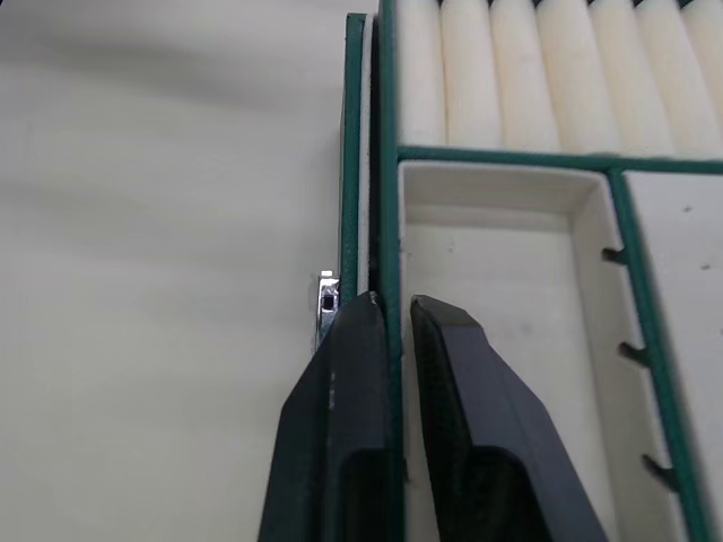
Input: Tell me the distance between the camera and the spot at (504,296). Use centimetres.
Output: Around 11.4 cm.
Input: From the viewpoint of this shot, is the spot at (507,282) under 24 cm away? Reply YES or NO.
Output: YES.
Input: Estimate the real-world distance between the spot at (540,66) and the spot at (533,86). Use centimetres.
Output: Around 1.0 cm.
